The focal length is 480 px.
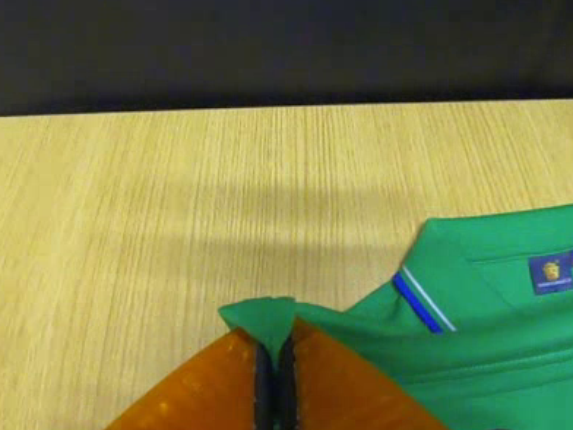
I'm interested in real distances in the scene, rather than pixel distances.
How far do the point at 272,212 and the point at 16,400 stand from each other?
248 mm

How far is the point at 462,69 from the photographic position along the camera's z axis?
12.09 inches

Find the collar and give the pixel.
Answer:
[519, 252]

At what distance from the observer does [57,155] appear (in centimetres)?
37.2

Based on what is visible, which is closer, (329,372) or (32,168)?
(329,372)

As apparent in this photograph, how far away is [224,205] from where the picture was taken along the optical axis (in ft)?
1.14

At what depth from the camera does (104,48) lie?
28.7 centimetres

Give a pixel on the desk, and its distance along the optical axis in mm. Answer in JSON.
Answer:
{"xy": [110, 215], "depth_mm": 346}

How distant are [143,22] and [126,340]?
0.24 metres

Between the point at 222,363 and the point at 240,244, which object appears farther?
the point at 240,244

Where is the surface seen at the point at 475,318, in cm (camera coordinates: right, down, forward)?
(11.5, 7.6, 26.7)

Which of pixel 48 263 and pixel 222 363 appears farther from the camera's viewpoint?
pixel 48 263

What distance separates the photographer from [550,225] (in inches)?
11.42

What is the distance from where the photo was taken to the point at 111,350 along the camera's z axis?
289mm

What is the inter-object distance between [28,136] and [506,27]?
414mm

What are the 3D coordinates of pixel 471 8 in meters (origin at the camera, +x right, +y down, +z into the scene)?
(0.122, -0.147, 0.258)

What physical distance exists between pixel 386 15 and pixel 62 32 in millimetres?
220

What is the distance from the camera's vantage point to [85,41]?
0.28 m

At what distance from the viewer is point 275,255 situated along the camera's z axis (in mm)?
324
